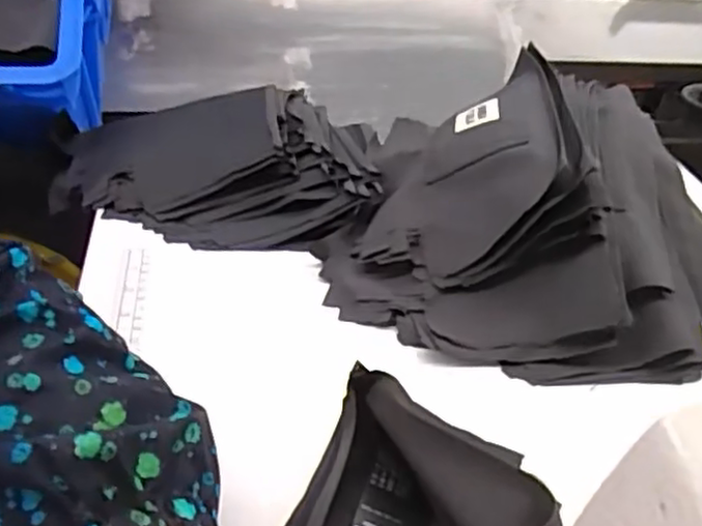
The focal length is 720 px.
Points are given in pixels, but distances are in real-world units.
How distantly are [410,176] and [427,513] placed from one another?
0.274m

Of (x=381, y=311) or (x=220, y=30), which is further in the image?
(x=220, y=30)

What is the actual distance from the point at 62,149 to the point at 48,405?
1.216 feet

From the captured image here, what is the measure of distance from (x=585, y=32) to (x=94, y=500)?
923 millimetres

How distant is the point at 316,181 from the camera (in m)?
0.564

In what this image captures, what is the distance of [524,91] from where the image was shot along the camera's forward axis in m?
0.594

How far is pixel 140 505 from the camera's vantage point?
274 mm

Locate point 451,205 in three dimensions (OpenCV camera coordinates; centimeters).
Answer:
(7.1, -4.1, 50.5)

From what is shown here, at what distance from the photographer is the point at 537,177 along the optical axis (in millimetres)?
467

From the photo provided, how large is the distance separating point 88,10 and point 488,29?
0.528 meters

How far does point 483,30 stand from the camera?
0.956 metres

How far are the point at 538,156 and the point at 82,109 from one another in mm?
410

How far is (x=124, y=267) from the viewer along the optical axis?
50.7cm

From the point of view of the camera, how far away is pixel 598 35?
989 mm

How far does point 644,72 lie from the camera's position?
975mm

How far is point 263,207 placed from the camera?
55.3 centimetres

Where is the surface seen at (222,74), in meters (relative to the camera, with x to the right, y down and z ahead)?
(-0.152, -0.224, 0.852)

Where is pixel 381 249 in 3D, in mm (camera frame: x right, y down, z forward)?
(21, -10, 503)

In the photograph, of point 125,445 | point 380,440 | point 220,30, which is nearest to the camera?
point 125,445

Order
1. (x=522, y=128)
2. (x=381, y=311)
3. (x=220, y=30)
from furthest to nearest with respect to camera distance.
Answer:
(x=220, y=30) → (x=522, y=128) → (x=381, y=311)

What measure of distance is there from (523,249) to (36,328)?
11.48 inches

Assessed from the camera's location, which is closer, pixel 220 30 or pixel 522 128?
pixel 522 128

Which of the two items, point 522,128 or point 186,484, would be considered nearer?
point 186,484
